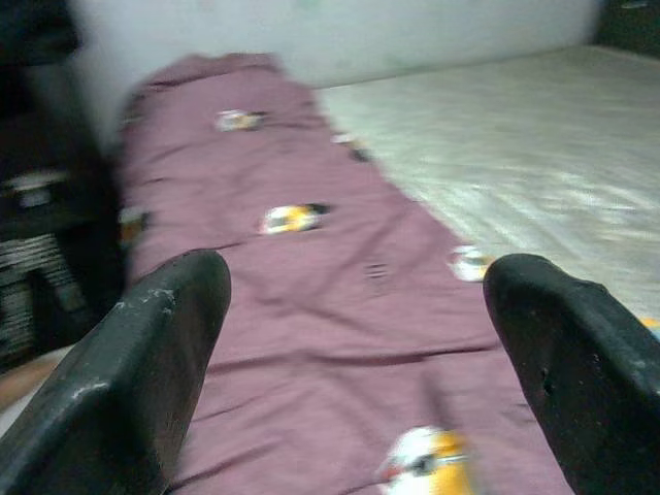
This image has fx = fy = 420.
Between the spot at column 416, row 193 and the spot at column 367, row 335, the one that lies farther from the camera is the spot at column 416, row 193.
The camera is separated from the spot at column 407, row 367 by 46.9 cm.
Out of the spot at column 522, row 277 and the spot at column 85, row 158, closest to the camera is the spot at column 522, row 277.
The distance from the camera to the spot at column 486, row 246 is 67.1 cm.
